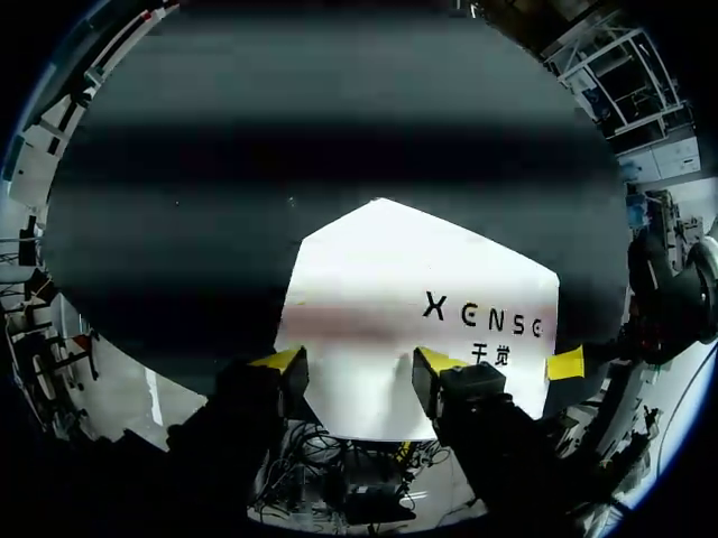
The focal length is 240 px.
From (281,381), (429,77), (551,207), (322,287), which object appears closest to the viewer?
(281,381)

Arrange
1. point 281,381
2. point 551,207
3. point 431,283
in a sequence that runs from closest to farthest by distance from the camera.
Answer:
point 281,381
point 431,283
point 551,207

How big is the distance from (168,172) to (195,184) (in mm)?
39

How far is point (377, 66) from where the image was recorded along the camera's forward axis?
18.6 cm

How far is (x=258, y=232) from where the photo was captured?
0.540ft

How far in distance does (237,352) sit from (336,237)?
12.2 centimetres

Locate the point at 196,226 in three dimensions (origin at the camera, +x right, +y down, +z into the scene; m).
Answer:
(-0.131, -0.029, 0.155)

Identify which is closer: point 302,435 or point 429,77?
point 429,77

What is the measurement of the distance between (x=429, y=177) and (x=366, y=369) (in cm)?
15.9

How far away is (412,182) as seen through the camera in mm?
187

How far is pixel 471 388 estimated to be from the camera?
6.6 cm

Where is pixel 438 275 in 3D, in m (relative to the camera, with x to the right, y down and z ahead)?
(0.049, 0.008, 0.146)

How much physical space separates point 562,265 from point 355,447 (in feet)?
3.40

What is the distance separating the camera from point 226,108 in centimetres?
15.9

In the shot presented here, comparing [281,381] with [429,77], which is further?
[429,77]

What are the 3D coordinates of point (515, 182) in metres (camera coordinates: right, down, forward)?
(0.171, -0.090, 0.210)

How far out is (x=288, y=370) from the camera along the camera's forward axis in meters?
0.08

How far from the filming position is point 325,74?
6.94 inches

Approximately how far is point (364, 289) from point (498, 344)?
0.376 ft

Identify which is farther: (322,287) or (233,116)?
(233,116)

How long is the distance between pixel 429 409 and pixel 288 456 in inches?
41.70

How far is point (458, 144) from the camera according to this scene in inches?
7.78

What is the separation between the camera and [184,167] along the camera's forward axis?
0.15 meters
